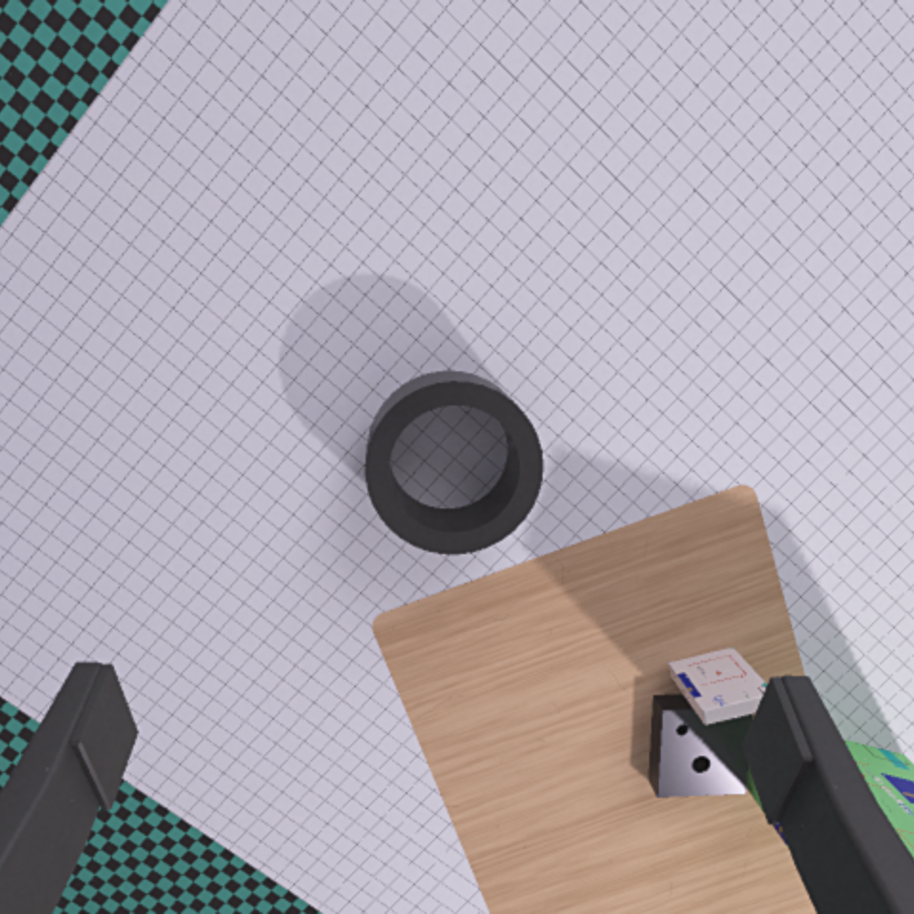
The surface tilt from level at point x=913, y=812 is 90 degrees.
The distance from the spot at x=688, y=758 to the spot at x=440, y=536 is 9.7 inches.
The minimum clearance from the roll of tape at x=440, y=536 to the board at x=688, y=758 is 6.9 inches.
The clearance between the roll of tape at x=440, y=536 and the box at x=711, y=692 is 6.4 inches.
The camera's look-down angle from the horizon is 76 degrees.
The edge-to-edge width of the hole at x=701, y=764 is 0.5 inches.
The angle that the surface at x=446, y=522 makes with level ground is 89 degrees.
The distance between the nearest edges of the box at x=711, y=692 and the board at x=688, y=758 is 0.6 inches.
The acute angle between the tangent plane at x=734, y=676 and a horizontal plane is 90 degrees.
